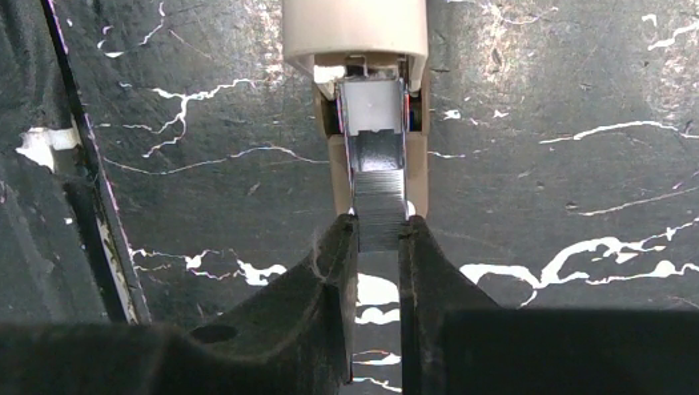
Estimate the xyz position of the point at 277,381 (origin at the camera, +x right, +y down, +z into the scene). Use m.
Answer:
(-0.006, 0.016, 0.052)

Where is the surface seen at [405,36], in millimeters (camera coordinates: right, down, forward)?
(8, -24, 85)

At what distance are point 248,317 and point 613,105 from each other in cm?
12.1

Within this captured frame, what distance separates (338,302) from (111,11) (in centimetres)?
10.6

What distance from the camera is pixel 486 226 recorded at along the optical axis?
0.593 ft

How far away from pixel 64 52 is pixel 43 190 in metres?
0.049

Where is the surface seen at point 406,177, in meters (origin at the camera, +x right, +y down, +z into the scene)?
(0.016, -0.006, 0.156)

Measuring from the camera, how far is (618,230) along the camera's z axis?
178mm

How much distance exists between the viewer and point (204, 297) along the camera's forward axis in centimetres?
20.4

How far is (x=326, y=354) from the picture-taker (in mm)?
82

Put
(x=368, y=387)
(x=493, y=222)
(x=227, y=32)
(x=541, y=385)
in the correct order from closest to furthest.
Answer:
(x=541, y=385), (x=227, y=32), (x=493, y=222), (x=368, y=387)

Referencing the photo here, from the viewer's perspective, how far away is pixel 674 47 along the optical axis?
5.69 inches

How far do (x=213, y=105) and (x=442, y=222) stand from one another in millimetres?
77

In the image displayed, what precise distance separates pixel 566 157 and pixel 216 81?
4.04 inches

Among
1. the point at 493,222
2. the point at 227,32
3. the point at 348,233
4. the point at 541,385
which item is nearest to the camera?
the point at 541,385

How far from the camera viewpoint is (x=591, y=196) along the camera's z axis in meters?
0.172

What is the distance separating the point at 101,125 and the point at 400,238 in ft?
0.312

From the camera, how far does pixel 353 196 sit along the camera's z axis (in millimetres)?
146

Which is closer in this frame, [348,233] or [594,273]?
[348,233]

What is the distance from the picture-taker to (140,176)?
0.179 metres

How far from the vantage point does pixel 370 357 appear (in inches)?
8.48

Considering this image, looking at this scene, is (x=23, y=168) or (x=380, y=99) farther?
(x=23, y=168)

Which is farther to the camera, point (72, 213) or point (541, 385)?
point (72, 213)
